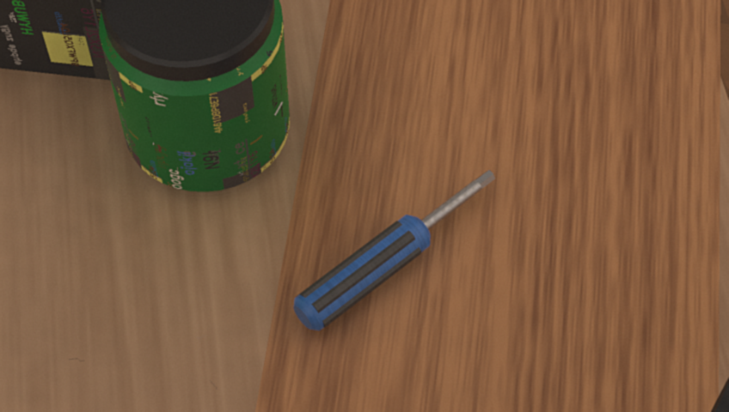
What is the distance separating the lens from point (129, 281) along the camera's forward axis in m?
0.734

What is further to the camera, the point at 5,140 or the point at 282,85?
the point at 5,140

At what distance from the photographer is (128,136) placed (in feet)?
2.444

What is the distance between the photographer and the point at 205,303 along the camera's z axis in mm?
728

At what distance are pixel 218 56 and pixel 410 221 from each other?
134mm

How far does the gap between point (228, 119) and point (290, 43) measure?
122mm

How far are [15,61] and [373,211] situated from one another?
0.218 metres

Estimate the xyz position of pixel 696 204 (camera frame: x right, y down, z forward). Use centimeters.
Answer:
(17.5, -0.1, 75.8)

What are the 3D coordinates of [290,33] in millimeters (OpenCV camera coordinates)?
(-42, -98, 816)

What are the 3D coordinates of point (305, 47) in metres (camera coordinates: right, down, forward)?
(-0.033, -0.090, 0.811)

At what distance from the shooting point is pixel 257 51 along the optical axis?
2.245ft

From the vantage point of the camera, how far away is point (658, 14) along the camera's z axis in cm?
82.3

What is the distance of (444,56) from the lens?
80.7 cm

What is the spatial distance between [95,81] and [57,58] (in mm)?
25

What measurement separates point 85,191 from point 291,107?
12.1 centimetres

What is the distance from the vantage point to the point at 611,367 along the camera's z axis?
2.328ft

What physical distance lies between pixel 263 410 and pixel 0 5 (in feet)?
0.835

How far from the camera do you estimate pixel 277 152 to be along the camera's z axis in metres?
0.763

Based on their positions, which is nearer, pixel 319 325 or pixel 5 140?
pixel 319 325

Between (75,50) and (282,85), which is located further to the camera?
(75,50)

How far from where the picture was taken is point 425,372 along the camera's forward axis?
70.8 centimetres
